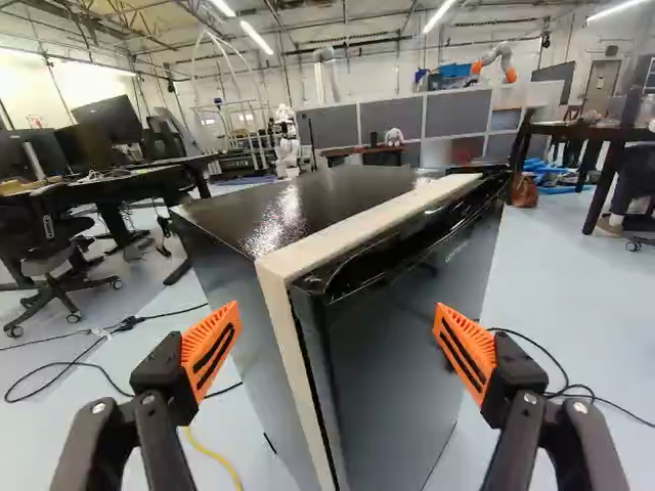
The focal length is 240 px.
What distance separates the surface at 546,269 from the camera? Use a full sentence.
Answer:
Along the camera's viewing axis, the surface at 546,269 is 1.54 m out.
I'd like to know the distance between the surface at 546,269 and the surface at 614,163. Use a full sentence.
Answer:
The distance of the surface at 546,269 from the surface at 614,163 is about 0.90 m.
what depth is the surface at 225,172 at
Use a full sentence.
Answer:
The camera sees the surface at 225,172 at a depth of 5.60 m.
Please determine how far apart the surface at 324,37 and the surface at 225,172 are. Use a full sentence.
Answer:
The surface at 324,37 and the surface at 225,172 are 4.30 m apart.
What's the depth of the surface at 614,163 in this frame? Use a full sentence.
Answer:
The scene depth at the surface at 614,163 is 1.58 m.
